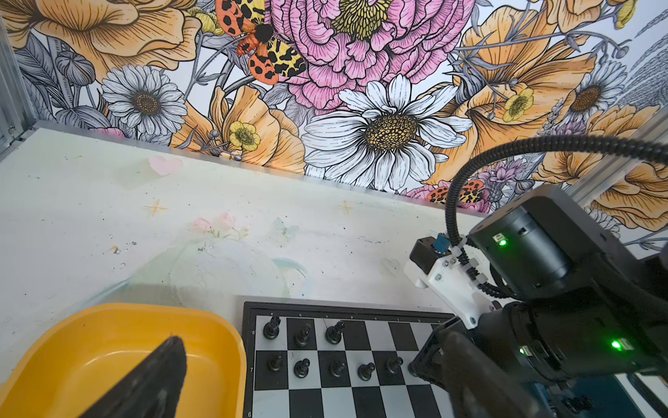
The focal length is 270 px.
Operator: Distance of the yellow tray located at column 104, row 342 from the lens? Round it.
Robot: 0.25 meters
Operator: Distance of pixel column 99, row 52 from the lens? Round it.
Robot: 0.39 meters
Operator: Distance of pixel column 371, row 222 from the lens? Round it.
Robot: 0.55 meters
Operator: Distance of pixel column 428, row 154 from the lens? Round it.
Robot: 0.62 meters
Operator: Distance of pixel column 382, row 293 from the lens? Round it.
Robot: 0.45 meters
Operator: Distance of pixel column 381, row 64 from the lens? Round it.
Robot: 0.47 meters
